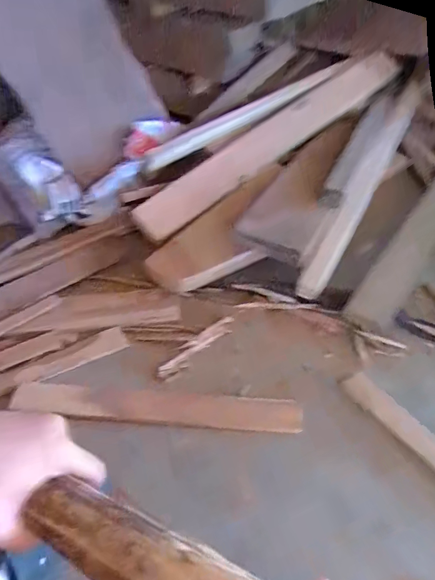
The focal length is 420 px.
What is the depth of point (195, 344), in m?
0.687
